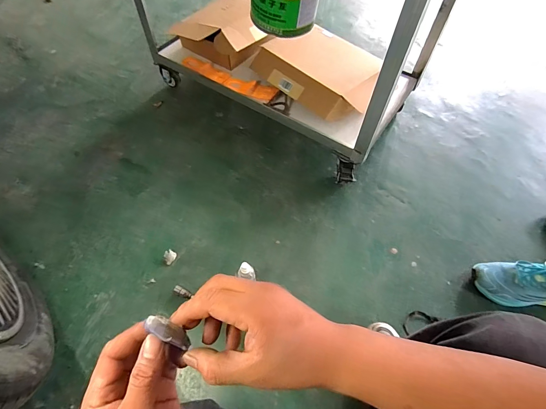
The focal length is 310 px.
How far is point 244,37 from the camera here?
3.478 feet

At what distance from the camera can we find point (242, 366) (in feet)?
0.82

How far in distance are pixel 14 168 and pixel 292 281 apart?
3.271 ft

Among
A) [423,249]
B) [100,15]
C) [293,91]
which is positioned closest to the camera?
[423,249]

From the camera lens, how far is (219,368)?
25.3 cm

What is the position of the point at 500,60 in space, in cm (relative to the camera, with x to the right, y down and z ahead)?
(99.2, -62.6, 134.2)

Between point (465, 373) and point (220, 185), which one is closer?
point (465, 373)

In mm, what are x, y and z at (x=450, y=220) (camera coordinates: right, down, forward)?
(548, 50, 953)

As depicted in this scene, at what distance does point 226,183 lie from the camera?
103.1cm

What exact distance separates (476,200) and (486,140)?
0.29 metres

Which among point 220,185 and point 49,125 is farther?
point 49,125

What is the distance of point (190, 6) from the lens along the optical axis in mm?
1618

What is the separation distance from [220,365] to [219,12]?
3.927 feet

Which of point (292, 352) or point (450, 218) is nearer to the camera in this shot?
point (292, 352)

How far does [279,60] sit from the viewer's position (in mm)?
989

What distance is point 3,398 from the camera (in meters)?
0.48

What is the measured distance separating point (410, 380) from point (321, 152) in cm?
88.9

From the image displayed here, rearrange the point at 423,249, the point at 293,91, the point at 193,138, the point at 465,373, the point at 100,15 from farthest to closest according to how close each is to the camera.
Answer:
the point at 100,15, the point at 193,138, the point at 293,91, the point at 423,249, the point at 465,373

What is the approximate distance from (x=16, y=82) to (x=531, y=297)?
1897mm

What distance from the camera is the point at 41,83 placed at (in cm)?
126.2

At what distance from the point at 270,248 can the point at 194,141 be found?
514mm

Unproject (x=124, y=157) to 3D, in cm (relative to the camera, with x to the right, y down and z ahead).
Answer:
(-53.3, -17.0, 110.4)

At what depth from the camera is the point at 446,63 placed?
4.282ft
